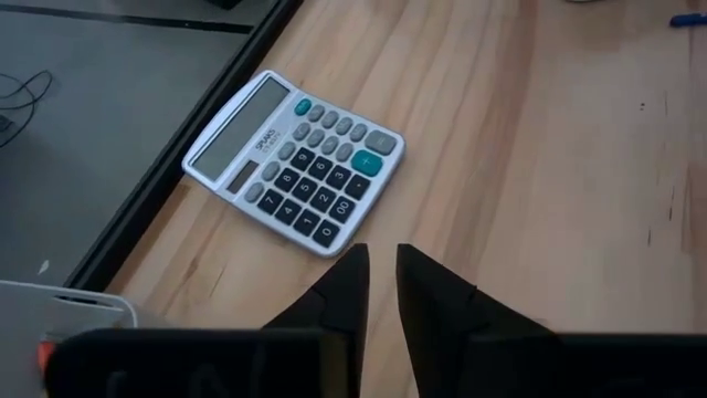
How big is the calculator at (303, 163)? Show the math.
Real span ≈ 15.1 cm
Edges: (216, 114), (374, 204)
Span in the image = √((374 − 216)² + (204 − 114)²) = 182 px
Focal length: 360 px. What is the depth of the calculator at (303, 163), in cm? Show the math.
Depth = focal length × real span ÷ span in the image = 360 × 15.1 ÷ 182 = 29.9 cm
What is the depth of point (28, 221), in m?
1.62
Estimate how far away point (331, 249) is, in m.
0.25
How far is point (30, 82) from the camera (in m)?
2.21
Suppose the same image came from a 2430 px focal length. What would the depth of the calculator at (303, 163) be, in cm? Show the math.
Depth = focal length × real span ÷ span in the image = 2430 × 15.1 ÷ 182 = 201.6 cm
